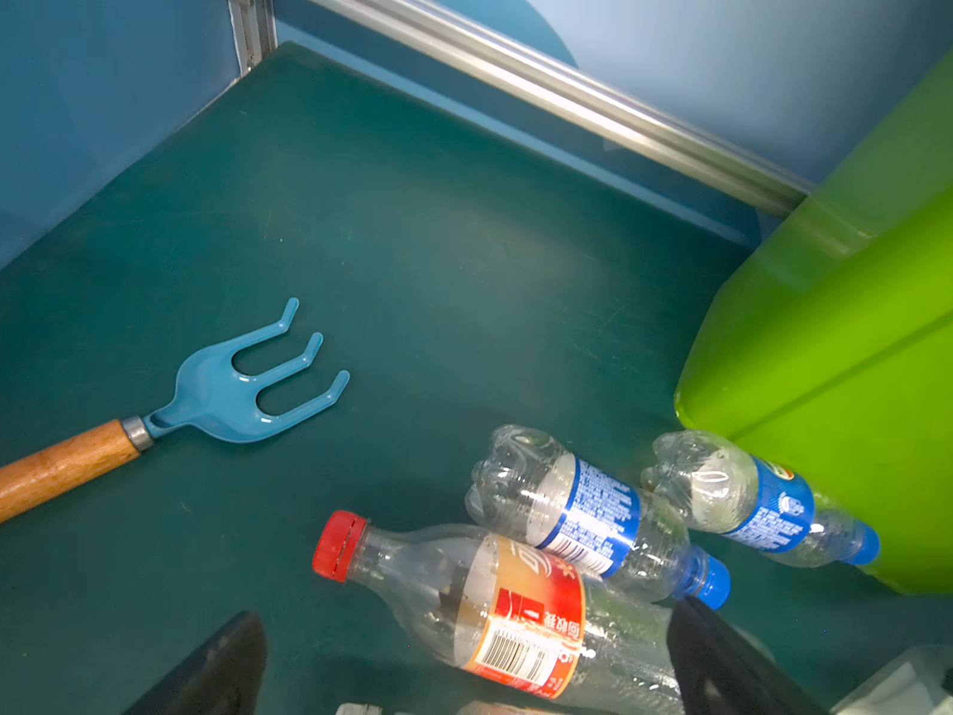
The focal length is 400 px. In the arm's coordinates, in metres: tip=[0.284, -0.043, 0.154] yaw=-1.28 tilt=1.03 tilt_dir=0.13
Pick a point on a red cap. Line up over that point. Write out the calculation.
Red cap: pixel (343, 529)
Where the gripper would land: (386, 637)
Gap right in the image ≈ -0.029 m
Gap up in the image ≈ 0.040 m
Image right, in the arm's axes = (cos(yaw), sin(yaw)) = (cos(-1.28), sin(-1.28)) = (0.287, -0.958)
Image up, in the arm's axes = (-sin(yaw), cos(yaw)) = (0.958, 0.287)
Move = gap right * image right + gap up * image up = -0.029 * (0.287, -0.958) + 0.040 * (0.958, 0.287) = (0.030, 0.039) m
Goal = tip + move = (0.284, -0.043) + (0.030, 0.039) = (0.314, -0.004) m
Distance to move = sqrt(0.030^2 + 0.039^2) = 0.049 m
Lined up before moving (within 0.02 m)? 0.049 >= 0.02, so no
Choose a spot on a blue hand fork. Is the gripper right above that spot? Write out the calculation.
Blue hand fork: pixel (215, 393)
Where the gripper would land: (386, 637)
Gap right in the image ≈ -0.112 m
Gap up in the image ≈ 0.116 m
Image right, in the arm's axes = (cos(yaw), sin(yaw)) = (cos(-1.28), sin(-1.28)) = (0.287, -0.958)
Image up, in the arm's axes = (-sin(yaw), cos(yaw)) = (0.958, 0.287)
Move = gap right * image right + gap up * image up = -0.112 * (0.287, -0.958) + 0.116 * (0.958, 0.287) = (0.079, 0.141) m
Goal = tip + move = (0.284, -0.043) + (0.079, 0.141) = (0.363, 0.098) m
Distance to move = sqrt(0.079^2 + 0.141^2) = 0.162 m
Lined up (within 0.02 m)? 0.162 >= 0.02, so no
